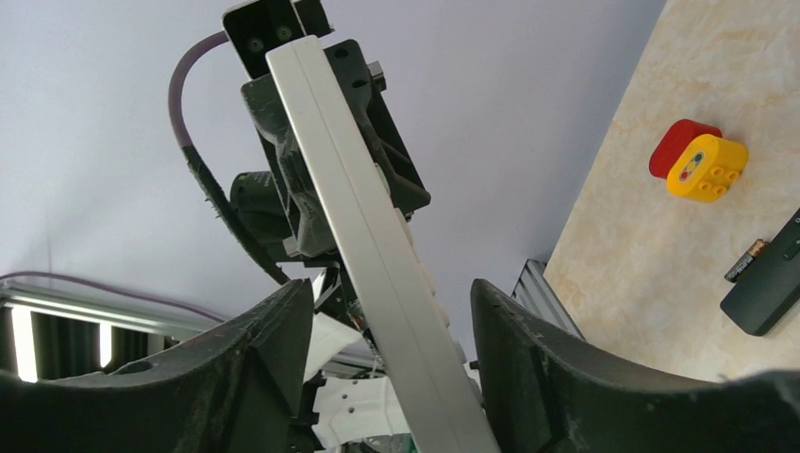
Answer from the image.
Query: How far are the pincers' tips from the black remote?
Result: approximately 0.331 m
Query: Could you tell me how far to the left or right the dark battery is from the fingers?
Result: 0.288 m right
